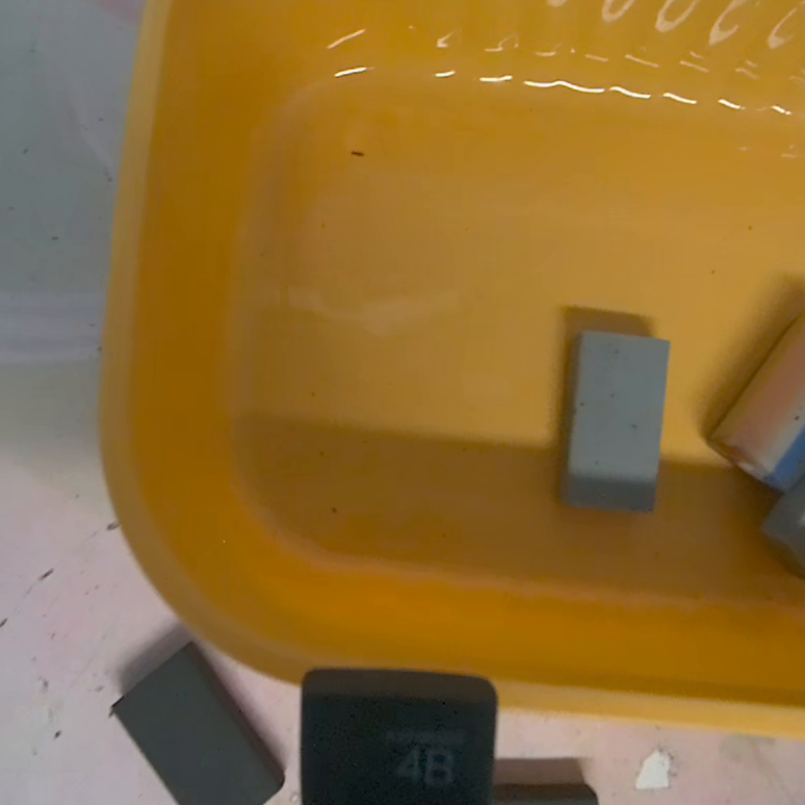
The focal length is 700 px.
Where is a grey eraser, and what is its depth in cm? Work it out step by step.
Pixel: (621, 361)
Opposite edges: (569, 417), (661, 425)
Apparent size = sqrt((661 - 569)^2 + (425 - 417)^2) = 92 px
Real size ≈ 2.5 cm
Depth = focal length * real size / apparent size = 700 * 2.5 / 92 = 19.0 cm
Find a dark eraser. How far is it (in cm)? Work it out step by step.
Pixel: (205, 751)
Opposite edges: (157, 774), (244, 713)
Apparent size = sqrt((244 - 157)^2 + (774 - 713)^2) = 106 px
Real size ≈ 2.7 cm
Depth = focal length * real size / apparent size = 700 * 2.7 / 106 = 17.8 cm
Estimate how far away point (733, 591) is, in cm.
19.2
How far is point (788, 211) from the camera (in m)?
0.198
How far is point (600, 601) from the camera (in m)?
0.190
